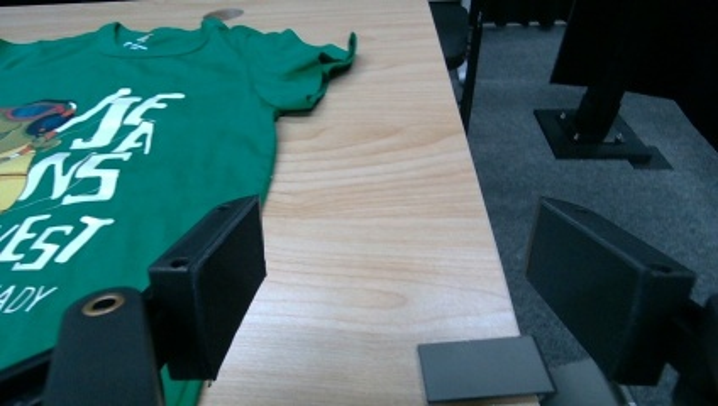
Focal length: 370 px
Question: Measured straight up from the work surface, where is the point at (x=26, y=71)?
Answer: about 0.0cm

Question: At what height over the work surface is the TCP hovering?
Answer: about 5.6cm

